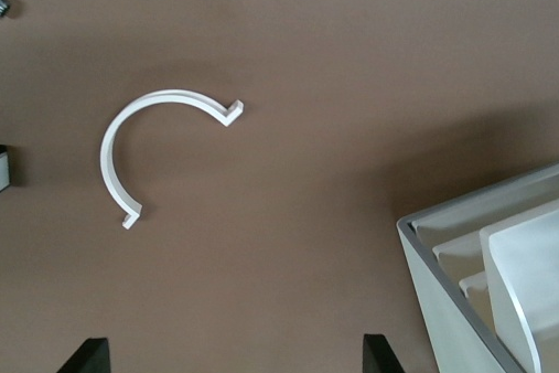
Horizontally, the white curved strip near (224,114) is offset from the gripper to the left.
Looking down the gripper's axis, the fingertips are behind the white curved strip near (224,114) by 11.9 in.
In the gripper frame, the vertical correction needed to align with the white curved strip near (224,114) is 4.3 in up.
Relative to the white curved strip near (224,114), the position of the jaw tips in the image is lower.
